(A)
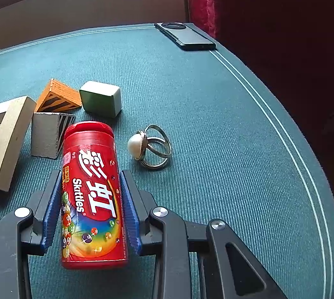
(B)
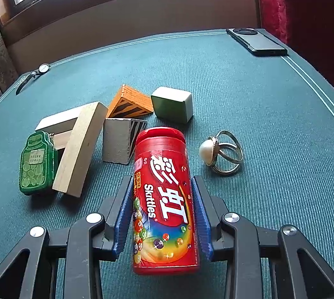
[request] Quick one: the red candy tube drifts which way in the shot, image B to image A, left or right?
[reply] left
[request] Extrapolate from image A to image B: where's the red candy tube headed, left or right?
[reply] right
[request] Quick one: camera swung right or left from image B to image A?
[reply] right
